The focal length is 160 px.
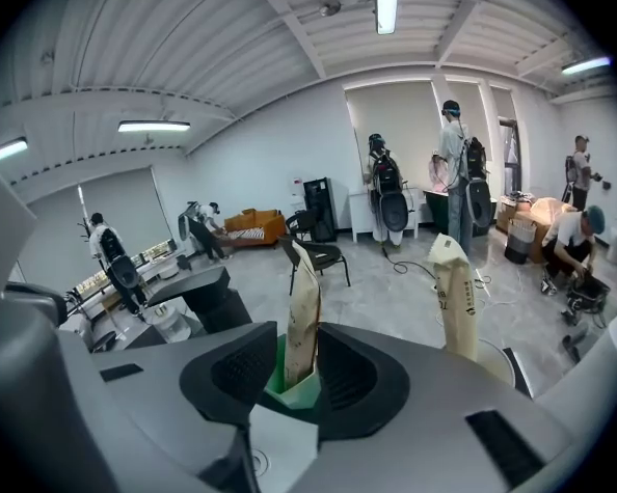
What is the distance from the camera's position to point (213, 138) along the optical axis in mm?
2732

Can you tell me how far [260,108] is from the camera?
2293 mm

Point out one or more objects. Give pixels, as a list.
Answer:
- paper-wrapped toothbrush (302, 316)
- small green cup (299, 390)

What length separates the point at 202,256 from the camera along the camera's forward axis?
3.25 meters

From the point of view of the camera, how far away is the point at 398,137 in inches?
80.97

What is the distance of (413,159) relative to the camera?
6.932 ft

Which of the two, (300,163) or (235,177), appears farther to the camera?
(235,177)

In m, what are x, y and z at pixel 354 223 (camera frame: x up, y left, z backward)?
(0.341, -0.694, -2.304)

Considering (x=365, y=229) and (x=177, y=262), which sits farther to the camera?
(x=177, y=262)

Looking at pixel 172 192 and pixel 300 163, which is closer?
pixel 300 163

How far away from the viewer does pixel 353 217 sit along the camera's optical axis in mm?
2267

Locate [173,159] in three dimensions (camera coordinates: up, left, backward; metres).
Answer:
(2.162, 3.273, -2.788)

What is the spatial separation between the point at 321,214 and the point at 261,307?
1678 millimetres

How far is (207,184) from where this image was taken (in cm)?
324.1

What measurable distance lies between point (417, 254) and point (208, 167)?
436.0 centimetres

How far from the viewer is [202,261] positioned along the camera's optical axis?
117.90 inches

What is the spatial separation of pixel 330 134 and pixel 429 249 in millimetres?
2272

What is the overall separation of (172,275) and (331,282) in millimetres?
3111
